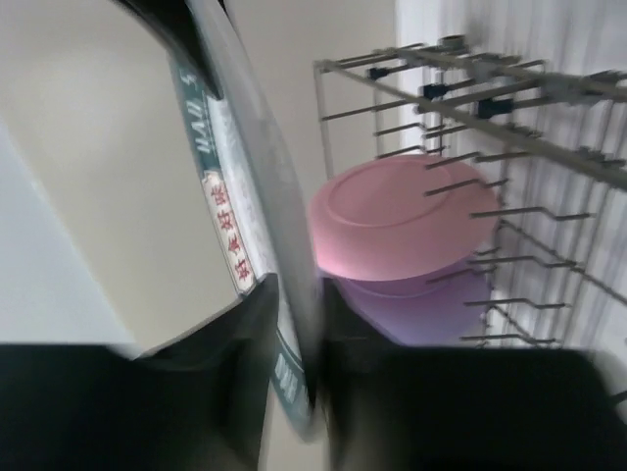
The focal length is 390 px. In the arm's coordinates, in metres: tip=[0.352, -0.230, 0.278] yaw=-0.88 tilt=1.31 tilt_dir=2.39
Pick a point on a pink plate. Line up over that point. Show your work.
Pink plate: pixel (377, 230)
Going straight down, the gripper lands: right of the image
Offset right in the image ≈ -0.094 m
Offset up in the image ≈ -0.135 m
Image right, in the arm's axes = (cos(yaw), sin(yaw)) = (cos(-0.88), sin(-0.88)) = (0.637, -0.771)
Image up, in the arm's axes = (-sin(yaw), cos(yaw)) = (0.771, 0.637)
Move = offset right × image right + offset up × image up = -0.094 × (0.637, -0.771) + (-0.135) × (0.771, 0.637) = (-0.164, -0.014) m
New position = tip + move = (0.352, -0.230) + (-0.164, -0.014) = (0.188, -0.244) m
Distance to move = √((-0.164)² + (-0.014)²) = 0.165 m
Lined up already (within 0.02 m)? 0.165 ≥ 0.02, so no
